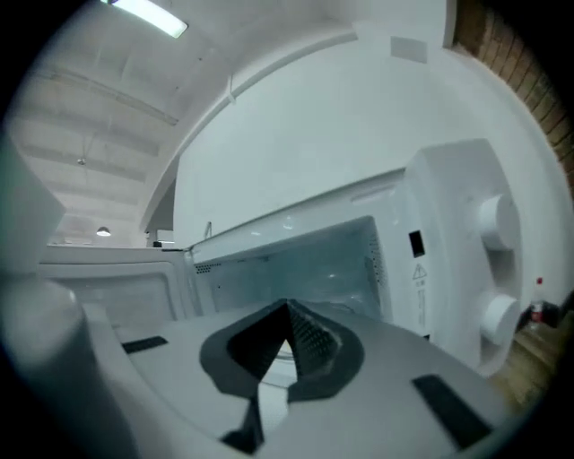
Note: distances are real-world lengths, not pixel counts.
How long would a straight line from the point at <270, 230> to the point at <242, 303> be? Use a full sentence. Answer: Taking depth into account, the point at <270, 230> and the point at <242, 303> are 9.3 in apart.
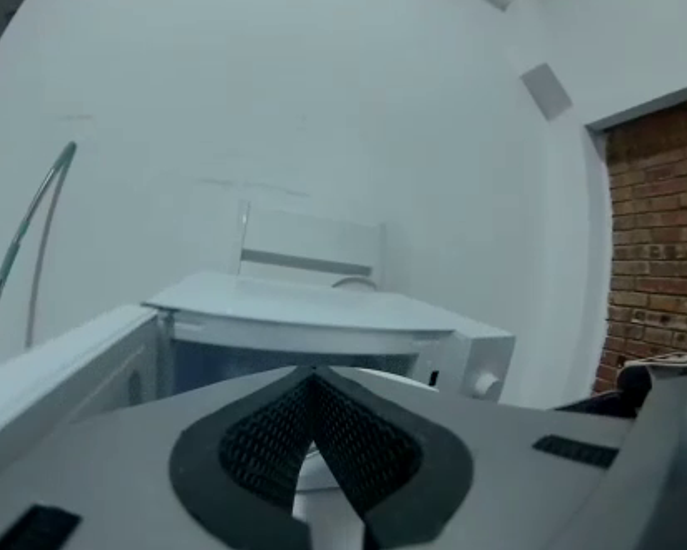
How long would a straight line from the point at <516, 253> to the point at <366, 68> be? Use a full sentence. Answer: Taking depth into account, the point at <516, 253> and the point at <366, 68> are 30.0 in apart.
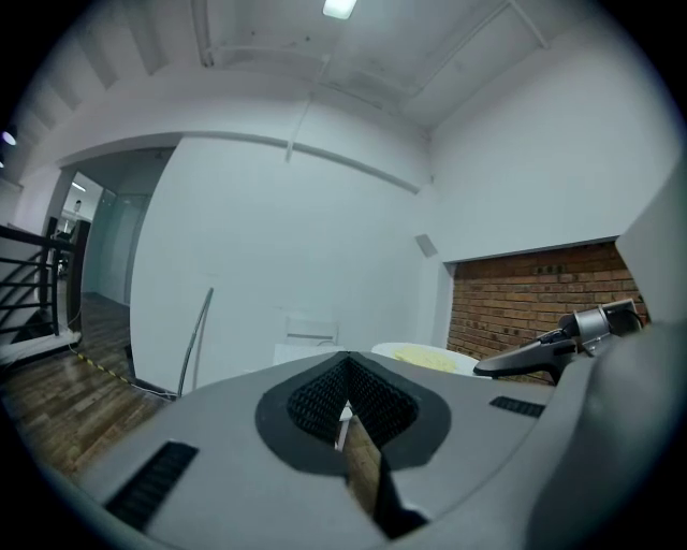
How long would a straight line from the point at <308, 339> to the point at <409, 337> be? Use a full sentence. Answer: Taking depth into account, the point at <308, 339> and the point at <409, 337> are 33.8 in apart.
